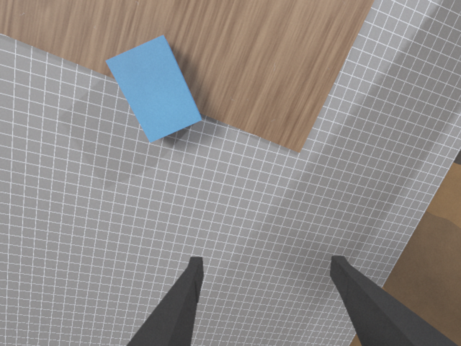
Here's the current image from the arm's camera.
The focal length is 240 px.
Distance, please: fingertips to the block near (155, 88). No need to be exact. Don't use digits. Sixteen centimetres.
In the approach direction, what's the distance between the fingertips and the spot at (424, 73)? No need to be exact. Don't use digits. Fifteen centimetres.
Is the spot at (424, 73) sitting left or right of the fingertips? Right.
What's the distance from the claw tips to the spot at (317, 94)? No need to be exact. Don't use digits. Eighteen centimetres.
